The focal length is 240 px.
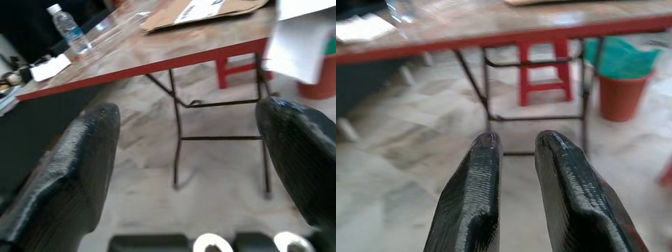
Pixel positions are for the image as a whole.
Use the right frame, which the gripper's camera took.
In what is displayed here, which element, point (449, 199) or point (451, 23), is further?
point (451, 23)

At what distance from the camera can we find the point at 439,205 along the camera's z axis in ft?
0.209

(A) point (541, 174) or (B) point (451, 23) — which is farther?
(B) point (451, 23)

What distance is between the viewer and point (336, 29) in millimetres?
483

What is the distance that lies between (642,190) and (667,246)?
0.620 ft

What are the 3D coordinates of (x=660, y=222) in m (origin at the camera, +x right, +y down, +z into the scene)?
(0.537, 0.331, 0.825)

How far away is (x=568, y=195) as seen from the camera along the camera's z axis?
62 millimetres

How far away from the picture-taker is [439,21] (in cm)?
44.6

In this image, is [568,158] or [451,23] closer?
[568,158]

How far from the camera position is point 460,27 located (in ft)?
1.318

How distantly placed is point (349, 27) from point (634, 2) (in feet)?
1.773

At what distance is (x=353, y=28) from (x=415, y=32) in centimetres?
16.7

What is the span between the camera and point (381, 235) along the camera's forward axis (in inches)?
35.75

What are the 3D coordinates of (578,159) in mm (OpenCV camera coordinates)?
(22, 10, 71)

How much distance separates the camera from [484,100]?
933 millimetres

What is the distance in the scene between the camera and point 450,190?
0.065m

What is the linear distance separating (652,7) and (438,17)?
0.372m
